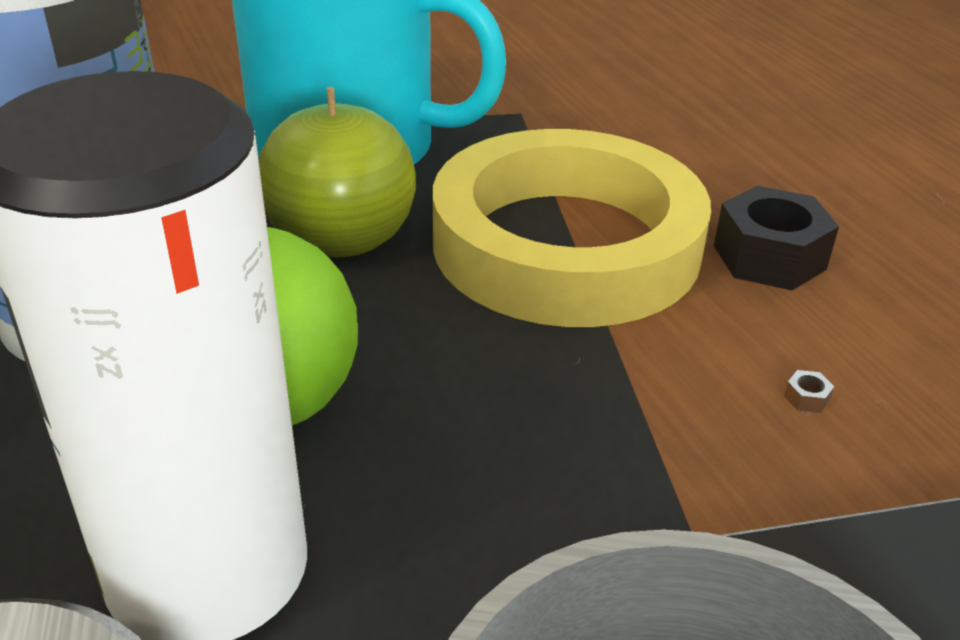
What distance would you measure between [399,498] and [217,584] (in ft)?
0.23

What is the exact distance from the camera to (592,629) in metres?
0.15

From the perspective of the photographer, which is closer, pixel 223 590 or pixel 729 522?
pixel 223 590

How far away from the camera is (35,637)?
214 millimetres

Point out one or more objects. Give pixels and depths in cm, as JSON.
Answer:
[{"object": "mug", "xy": [358, 62], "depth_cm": 40.4}]

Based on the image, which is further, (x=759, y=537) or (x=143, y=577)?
(x=759, y=537)

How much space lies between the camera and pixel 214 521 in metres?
0.22

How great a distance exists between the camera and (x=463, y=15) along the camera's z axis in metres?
0.41

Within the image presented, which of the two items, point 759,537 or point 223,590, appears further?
point 759,537

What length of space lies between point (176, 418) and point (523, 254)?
175 millimetres

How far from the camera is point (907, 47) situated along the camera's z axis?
1.878ft

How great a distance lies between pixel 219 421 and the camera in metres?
0.21

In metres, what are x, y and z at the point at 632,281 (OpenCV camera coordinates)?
(0.053, -0.013, 0.352)

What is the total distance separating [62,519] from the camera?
28.5 centimetres

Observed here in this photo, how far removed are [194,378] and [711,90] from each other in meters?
0.39

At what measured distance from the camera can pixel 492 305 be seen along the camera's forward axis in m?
0.37

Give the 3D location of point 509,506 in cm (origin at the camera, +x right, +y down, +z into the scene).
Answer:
(0.9, 5.4, 29.2)

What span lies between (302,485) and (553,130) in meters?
0.20
